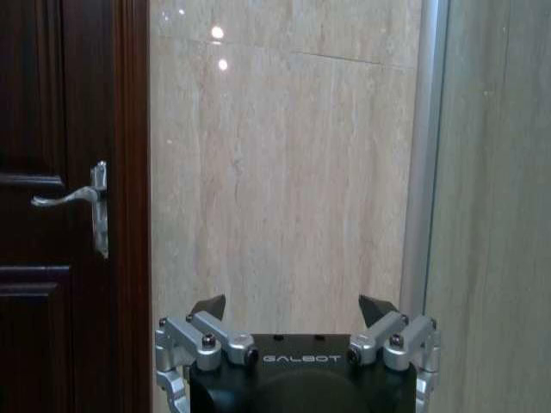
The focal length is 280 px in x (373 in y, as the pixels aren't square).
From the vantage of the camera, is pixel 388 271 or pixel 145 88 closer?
pixel 145 88

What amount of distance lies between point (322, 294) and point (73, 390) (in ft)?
1.890

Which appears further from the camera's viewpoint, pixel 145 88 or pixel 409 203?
pixel 409 203

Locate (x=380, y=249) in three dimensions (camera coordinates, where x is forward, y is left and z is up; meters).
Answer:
(0.596, -0.218, -0.065)

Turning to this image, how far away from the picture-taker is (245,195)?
53.8cm

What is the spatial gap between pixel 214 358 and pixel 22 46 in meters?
0.690

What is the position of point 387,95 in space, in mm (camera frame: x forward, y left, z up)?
(567, -223, 175)

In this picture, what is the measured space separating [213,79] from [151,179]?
0.176m

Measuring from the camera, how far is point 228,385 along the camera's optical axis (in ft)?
0.378

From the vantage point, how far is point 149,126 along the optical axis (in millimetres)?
483

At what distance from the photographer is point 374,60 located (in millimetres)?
556

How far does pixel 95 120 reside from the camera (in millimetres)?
571

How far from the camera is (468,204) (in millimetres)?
620

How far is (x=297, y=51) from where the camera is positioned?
0.529m

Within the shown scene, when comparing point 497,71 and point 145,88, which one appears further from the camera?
point 497,71

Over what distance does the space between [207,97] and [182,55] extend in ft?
0.221

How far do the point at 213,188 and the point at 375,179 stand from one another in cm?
33.1

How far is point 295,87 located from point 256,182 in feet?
0.511

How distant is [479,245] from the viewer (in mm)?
636

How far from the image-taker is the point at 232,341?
0.129 meters

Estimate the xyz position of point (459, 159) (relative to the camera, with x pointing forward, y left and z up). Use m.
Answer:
(0.601, -0.391, 0.081)
